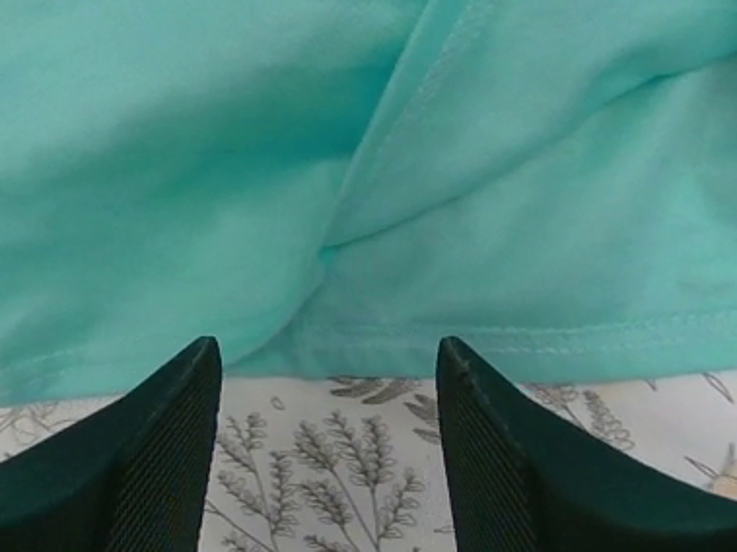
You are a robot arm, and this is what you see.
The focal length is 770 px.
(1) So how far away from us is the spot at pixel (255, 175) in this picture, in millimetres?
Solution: 195
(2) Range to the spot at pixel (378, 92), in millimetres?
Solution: 179
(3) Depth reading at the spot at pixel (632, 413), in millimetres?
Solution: 205
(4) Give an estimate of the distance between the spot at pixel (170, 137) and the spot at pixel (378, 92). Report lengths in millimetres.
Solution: 50
